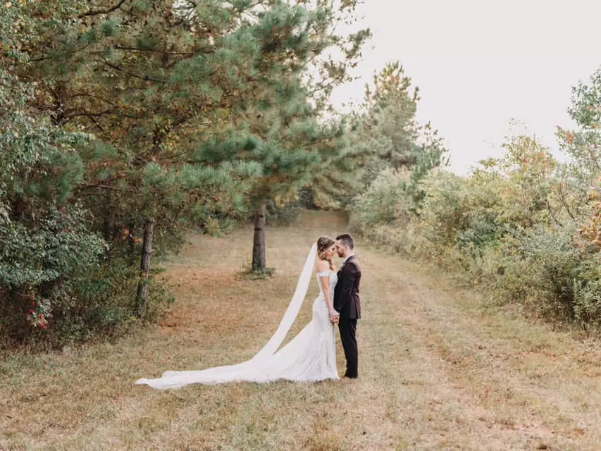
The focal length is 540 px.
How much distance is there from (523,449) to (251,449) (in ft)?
8.02

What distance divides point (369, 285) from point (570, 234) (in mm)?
6899

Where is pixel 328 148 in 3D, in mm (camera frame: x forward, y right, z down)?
(13434, 702, -1928)

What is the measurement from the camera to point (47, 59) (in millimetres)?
7161

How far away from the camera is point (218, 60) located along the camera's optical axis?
805 centimetres

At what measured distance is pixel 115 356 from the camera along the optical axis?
808 centimetres

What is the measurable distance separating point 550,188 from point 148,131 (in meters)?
8.49

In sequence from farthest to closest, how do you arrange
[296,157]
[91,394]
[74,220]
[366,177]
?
1. [366,177]
2. [296,157]
3. [74,220]
4. [91,394]

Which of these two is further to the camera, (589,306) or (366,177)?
(366,177)

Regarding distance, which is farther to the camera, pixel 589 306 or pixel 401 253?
pixel 401 253

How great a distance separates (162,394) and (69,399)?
107 centimetres

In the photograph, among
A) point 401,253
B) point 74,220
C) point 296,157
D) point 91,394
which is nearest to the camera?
point 91,394

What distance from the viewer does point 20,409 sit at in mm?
5825

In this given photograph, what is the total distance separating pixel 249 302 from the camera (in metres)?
13.4

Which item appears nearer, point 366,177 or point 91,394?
point 91,394

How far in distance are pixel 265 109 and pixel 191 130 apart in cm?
155

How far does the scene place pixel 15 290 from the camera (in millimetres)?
7807

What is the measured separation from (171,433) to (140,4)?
21.3ft

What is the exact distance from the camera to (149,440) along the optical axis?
16.4 feet

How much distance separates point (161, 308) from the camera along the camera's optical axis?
11.7m

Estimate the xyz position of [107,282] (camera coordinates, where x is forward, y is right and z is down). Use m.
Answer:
(8.66, -3.14, 0.92)

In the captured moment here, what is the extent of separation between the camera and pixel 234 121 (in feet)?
35.0

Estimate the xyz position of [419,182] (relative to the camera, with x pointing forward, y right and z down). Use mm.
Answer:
(23580, 5197, -1894)
